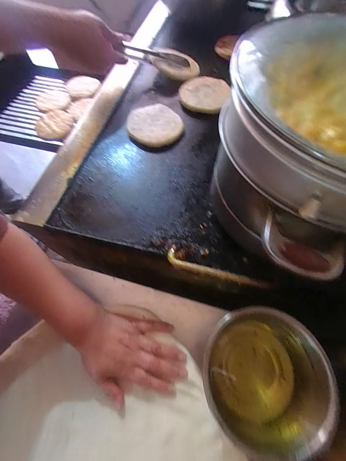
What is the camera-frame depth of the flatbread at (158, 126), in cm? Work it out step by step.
Edge pixels: (126, 126), (184, 126)
Real size parallel to the image plane ≈ 12.4 cm
Size in the image = 184 - 126 = 58 px
Focal length ≈ 210 px
Depth = focal length * real size / size in the image = 210 * 12.4 / 58 = 44.9 cm
